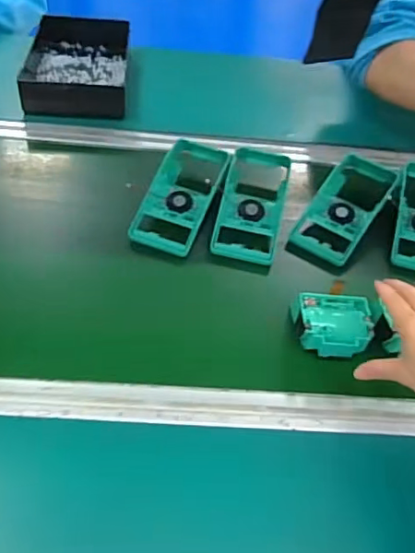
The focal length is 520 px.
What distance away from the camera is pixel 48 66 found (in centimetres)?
89.2

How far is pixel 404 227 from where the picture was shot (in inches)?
27.56

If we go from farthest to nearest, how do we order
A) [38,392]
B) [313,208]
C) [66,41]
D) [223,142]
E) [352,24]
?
1. [66,41]
2. [223,142]
3. [313,208]
4. [38,392]
5. [352,24]

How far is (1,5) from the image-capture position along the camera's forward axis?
3.342 feet

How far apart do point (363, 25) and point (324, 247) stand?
42.3 centimetres

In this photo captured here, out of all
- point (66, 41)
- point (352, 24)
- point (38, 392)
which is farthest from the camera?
point (66, 41)

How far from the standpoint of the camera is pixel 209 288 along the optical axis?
34.49 inches

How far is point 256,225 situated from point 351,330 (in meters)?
0.19

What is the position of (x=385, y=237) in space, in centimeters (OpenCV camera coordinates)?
(23.4, -5.1, 69.3)

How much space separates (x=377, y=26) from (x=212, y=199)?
0.39m

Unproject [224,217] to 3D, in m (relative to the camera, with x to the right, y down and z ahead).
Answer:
(0.022, -0.075, 0.672)

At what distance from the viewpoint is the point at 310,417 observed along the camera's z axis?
0.51 metres

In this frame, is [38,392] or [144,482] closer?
[38,392]

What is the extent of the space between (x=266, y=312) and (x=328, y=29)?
646 mm

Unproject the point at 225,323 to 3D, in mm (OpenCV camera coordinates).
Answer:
(30, 80, 882)

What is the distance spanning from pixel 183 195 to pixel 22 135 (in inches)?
11.21

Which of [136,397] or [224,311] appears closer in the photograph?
[136,397]

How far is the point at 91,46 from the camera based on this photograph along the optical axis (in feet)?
3.17

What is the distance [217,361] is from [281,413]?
38.6 cm

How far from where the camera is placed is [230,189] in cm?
69.1

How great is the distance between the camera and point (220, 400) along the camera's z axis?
507 mm

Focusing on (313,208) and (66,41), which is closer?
(313,208)

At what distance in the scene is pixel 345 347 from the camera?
53.7 cm
